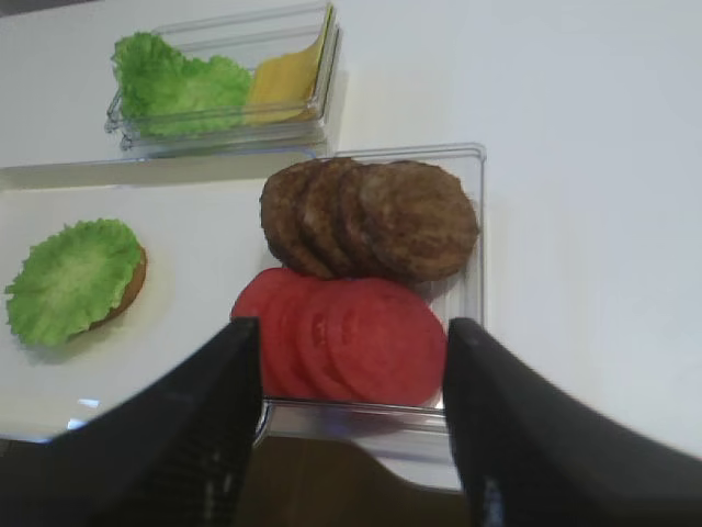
Judging by eye, the hamburger at (76, 280) is 0.436 m from the camera.
Along the optical axis, point (66, 165) lies beyond the tray at (210, 265) by 0.083 m.
Straight-line distance, the tray at (210, 265) to the hamburger at (76, 280): 0.107 m.
Seen from the camera, the cheese at (287, 75) lies at a depth of 0.495 m.
Of point (190, 393) and point (126, 93), the more remote from the camera is point (126, 93).
In the depth comparison of point (439, 156) and point (199, 198), the closer one is point (439, 156).
Comparing how far point (523, 272) and point (545, 49) are from the camera, the nearer is point (523, 272).
